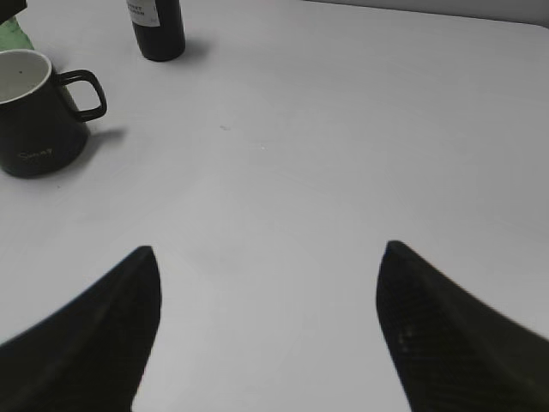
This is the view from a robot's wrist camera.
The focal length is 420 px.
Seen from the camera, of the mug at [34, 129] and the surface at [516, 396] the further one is the mug at [34, 129].
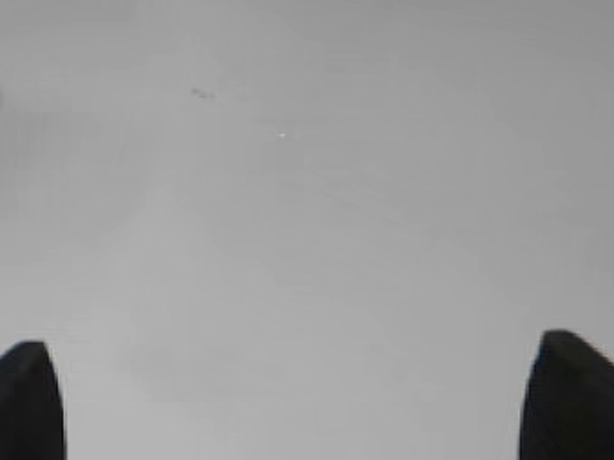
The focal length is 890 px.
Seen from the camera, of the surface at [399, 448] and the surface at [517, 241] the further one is the surface at [517, 241].
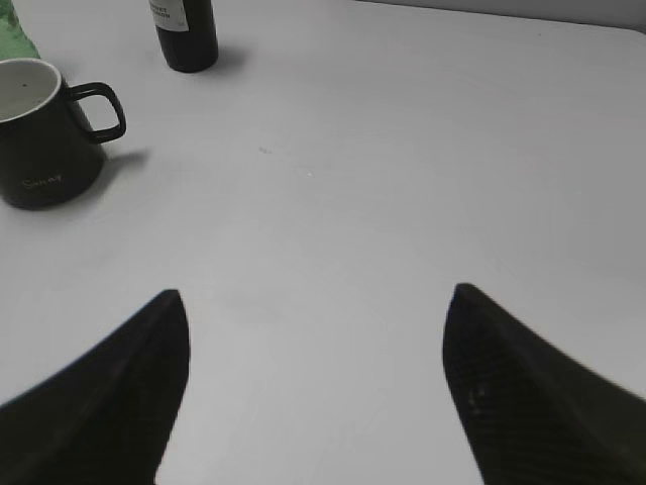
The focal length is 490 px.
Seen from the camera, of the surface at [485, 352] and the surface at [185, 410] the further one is the surface at [185, 410].
